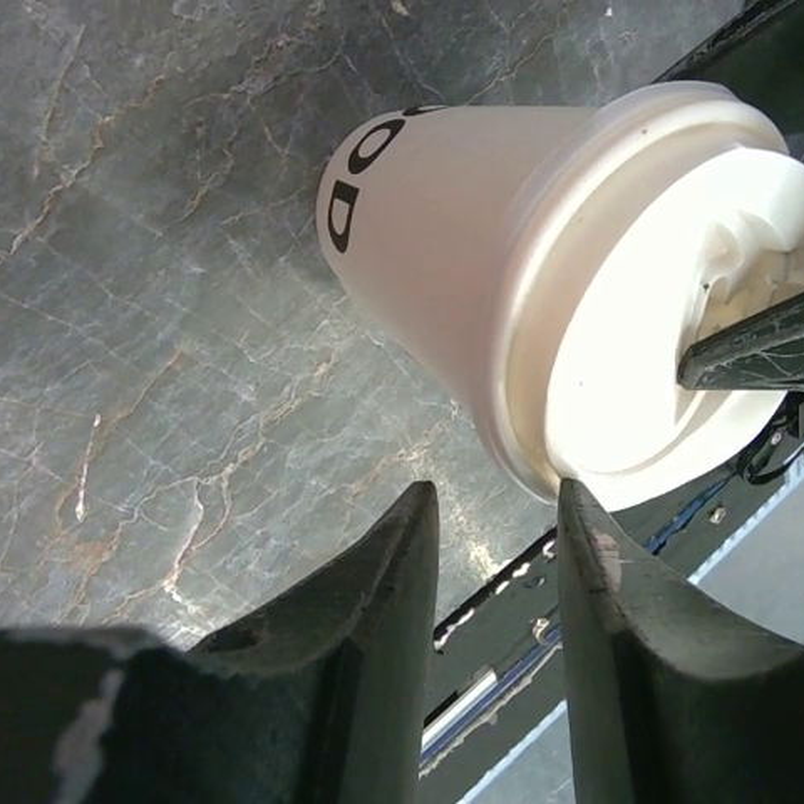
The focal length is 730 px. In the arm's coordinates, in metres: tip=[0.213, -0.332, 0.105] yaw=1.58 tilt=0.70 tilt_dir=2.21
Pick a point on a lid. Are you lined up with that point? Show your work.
Lid: at (618, 335)
Spot straight below the gripper: (304, 335)
Offset right in the picture ≈ 0.017 m
Offset up in the picture ≈ 0.037 m
Picture right, in the arm's axes = (cos(yaw), sin(yaw)) = (cos(1.58), sin(1.58)) = (-0.009, 1.000)
Picture up, in the arm's axes = (-sin(yaw), cos(yaw)) = (-1.000, -0.009)
Move = offset right × picture right + offset up × picture up = 0.017 × (-0.009, 1.000) + 0.037 × (-1.000, -0.009) = (-0.037, 0.017) m
Goal = tip + move = (0.213, -0.332) + (-0.037, 0.017) = (0.176, -0.315) m
Length of the move = √((-0.037)² + 0.017²) = 0.041 m
Lined up (within 0.02 m)? 0.041 ≥ 0.02, so no
